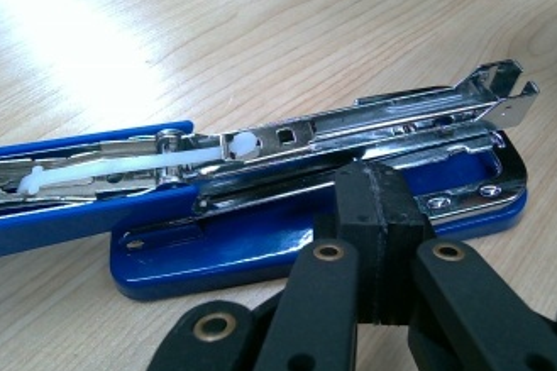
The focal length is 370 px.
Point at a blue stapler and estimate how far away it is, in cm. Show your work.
Position in the image: (207, 202)
Edges: (245, 129), (271, 277)
Apparent size = sqrt((271 - 245)^2 + (277 - 129)^2) = 150 px
True size: about 4.4 cm
Depth = focal length * true size / apparent size = 370 * 4.4 / 150 = 10.9 cm
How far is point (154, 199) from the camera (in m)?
0.090
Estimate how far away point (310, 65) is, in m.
0.170
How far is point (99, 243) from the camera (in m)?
0.117
